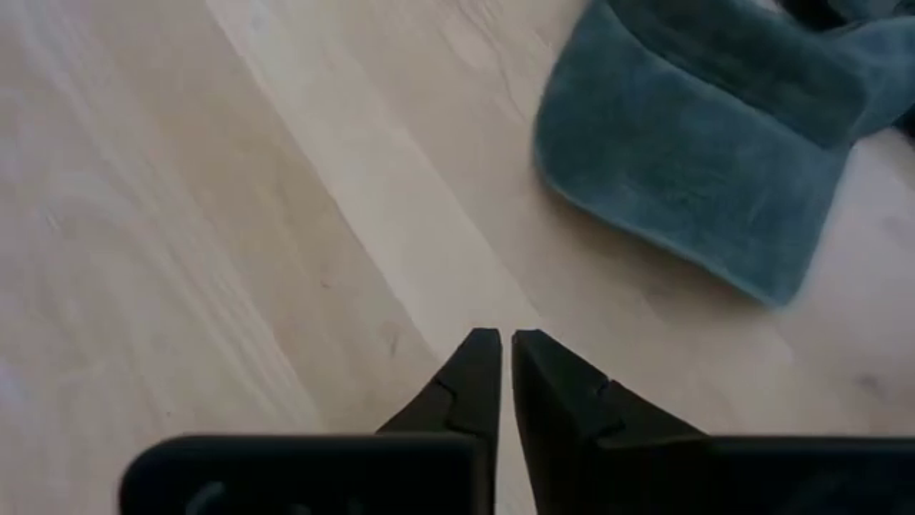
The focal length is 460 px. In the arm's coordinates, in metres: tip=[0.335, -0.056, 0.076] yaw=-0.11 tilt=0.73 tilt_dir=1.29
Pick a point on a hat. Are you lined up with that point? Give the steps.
Hat: pixel (709, 106)
Spot straight below the gripper: (455, 377)
Offset right in the picture ≈ 0.106 m
Offset up in the picture ≈ 0.112 m
Picture right, in the arm's axes = (cos(yaw), sin(yaw)) = (cos(-0.11), sin(-0.11)) = (0.994, -0.110)
Picture up, in the arm's axes = (-sin(yaw), cos(yaw)) = (0.110, 0.994)
Move = offset right · picture right + offset up · picture up = 0.106 · (0.994, -0.110) + 0.112 · (0.110, 0.994) = (0.118, 0.100) m
New position = tip + move = (0.335, -0.056) + (0.118, 0.100) = (0.453, 0.044) m
Length of the move = √(0.118² + 0.100²) = 0.155 m
Lined up (within 0.02 m)? 0.155 ≥ 0.02, so no
